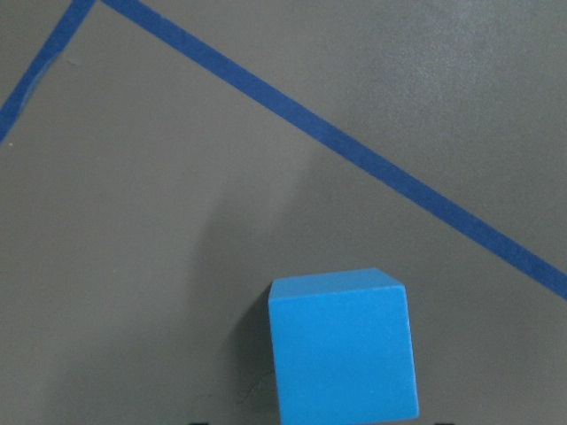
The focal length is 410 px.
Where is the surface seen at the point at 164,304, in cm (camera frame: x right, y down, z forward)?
(-5.8, 4.6, 20.0)

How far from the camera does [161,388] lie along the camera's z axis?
0.657 feet

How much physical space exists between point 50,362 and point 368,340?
0.158 metres

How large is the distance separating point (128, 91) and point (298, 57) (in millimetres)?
84

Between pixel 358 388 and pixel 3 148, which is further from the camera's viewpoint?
pixel 3 148

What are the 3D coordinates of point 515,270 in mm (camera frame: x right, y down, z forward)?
(111, 29, 195)

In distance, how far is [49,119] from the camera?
201 mm

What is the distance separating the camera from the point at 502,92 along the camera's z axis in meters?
0.195

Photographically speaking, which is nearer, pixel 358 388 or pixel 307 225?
pixel 358 388

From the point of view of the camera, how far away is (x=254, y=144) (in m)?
0.199

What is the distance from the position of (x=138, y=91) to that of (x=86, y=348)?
12.9cm

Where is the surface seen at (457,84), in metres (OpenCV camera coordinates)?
(0.084, -0.061, 0.196)

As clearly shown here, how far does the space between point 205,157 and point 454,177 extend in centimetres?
12.1

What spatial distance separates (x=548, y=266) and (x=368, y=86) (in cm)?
12.2

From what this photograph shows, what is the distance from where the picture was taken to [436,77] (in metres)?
0.196

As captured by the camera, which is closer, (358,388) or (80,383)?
(358,388)

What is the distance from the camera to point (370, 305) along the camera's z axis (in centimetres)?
14.8

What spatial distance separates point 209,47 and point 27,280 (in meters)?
0.146

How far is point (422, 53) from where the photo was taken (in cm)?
19.7

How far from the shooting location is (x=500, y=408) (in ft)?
0.642

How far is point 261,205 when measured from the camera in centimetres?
19.9
